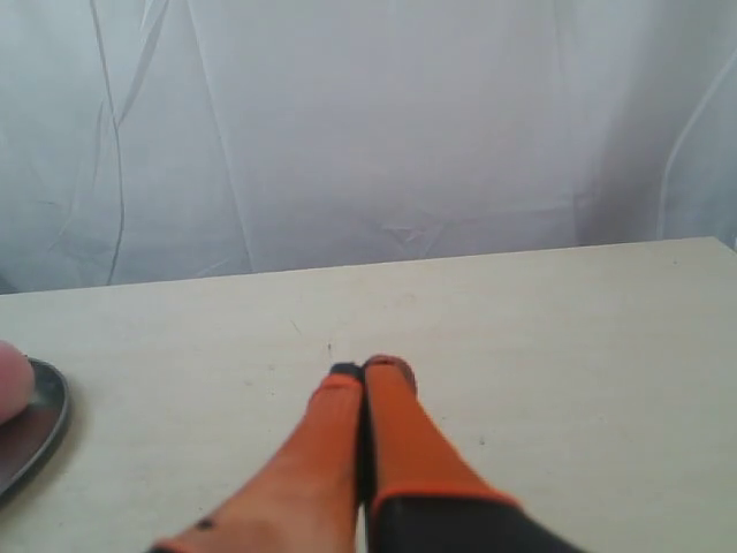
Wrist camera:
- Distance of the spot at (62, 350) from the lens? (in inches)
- Measured from the camera, the spot at (62, 350) is 23.2 inches away.
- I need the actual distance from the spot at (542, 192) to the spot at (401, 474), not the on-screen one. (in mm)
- distance from the spot at (542, 192) to the spot at (401, 474) is roughly 760 millimeters
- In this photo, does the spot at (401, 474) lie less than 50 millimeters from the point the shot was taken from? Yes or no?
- no
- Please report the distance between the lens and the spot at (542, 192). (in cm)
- The camera is separated from the spot at (542, 192) by 78.9 centimeters.
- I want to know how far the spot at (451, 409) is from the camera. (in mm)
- Seen from the camera, the spot at (451, 409) lies at a depth of 451 millimeters.
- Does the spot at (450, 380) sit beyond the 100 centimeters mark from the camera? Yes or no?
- no
